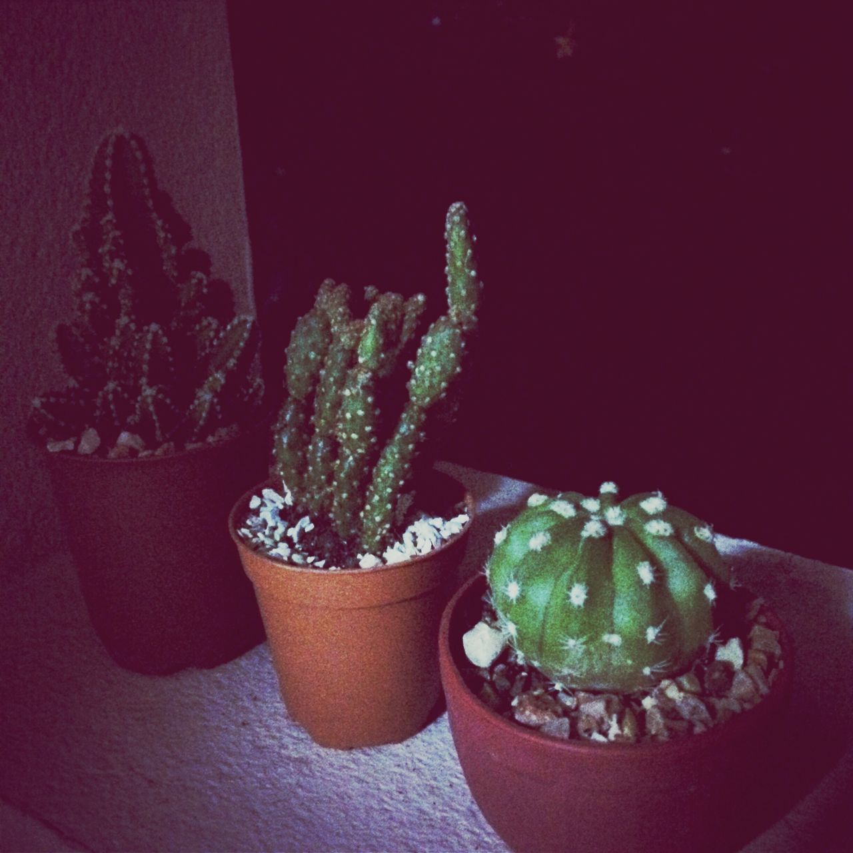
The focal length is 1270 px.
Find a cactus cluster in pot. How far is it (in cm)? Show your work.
Location: (371, 402)
Edge pixels: (312, 550), (458, 202)
Span in the image = √((458 - 312)² + (550 - 202)²) = 377 px
Actual span ≈ 9.8 cm
Distance = focal length × actual span / span in the image = 1270 × 9.8 / 377 = 33.0 cm
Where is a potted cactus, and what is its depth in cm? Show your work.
Location: (362, 510)
Edge pixels: (332, 745), (452, 207)
Span in the image = √((452 - 332)² + (745 - 207)²) = 551 px
Actual span ≈ 14.5 cm
Distance = focal length × actual span / span in the image = 1270 × 14.5 / 551 = 33.4 cm
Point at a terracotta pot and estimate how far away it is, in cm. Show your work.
Location: (357, 636)
Edge pixels: (337, 746), (437, 474)
Span in the image = √((437 - 337)² + (746 - 474)²) = 290 px
Actual span ≈ 7.6 cm
Distance = focal length × actual span / span in the image = 1270 × 7.6 / 290 = 33.3 cm
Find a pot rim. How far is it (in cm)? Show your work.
Location: (612, 749)
Edge pixels: (444, 677), (776, 708)
Span in the image = √((776 - 444)² + (708 - 677)²) = 333 px
Actual span ≈ 7.2 cm
Distance = focal length × actual span / span in the image = 1270 × 7.2 / 333 = 27.5 cm
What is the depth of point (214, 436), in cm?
36.5
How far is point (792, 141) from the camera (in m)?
0.381
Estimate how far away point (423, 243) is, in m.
0.451
